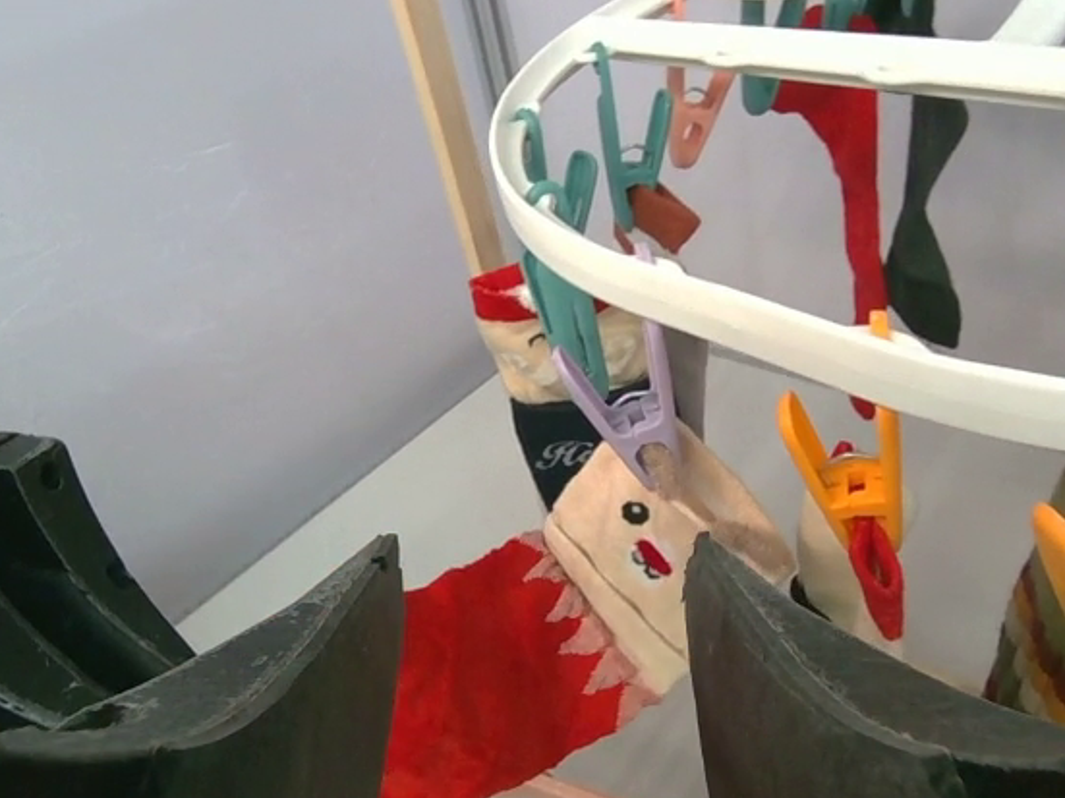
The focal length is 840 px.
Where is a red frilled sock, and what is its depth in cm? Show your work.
Pixel: (520, 690)
Opposite edges: (425, 588), (530, 777)
Size in pixels = √((530 − 425)² + (777 − 588)²) = 216 px
Physical size ≈ 6.4 cm
Distance = focal length × physical size / size in pixels = 840 × 6.4 / 216 = 24.9 cm
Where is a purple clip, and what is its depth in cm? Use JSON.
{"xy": [634, 422], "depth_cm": 24.2}
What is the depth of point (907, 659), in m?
0.579
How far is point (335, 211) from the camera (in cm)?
81.4
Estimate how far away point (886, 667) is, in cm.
9.0
